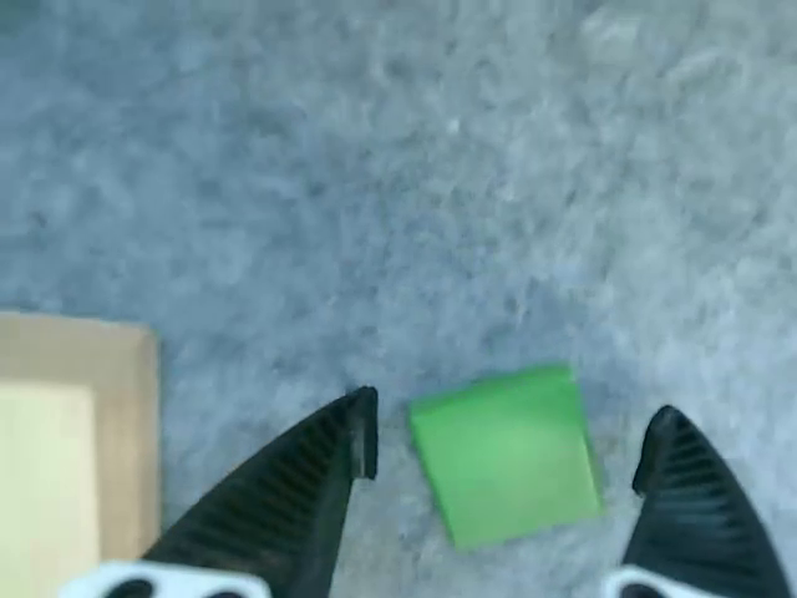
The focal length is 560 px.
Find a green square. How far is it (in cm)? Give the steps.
Location: (502, 442)
Opposite edges: (428, 478), (587, 435)
Apparent size = sqrt((587 - 428)^2 + (478 - 435)^2) = 165 px
Real size ≈ 3.5 cm
Depth = focal length * real size / apparent size = 560 * 3.5 / 165 = 11.9 cm
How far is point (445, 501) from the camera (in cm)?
12.2
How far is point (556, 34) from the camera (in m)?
0.107
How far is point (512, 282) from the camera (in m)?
0.118
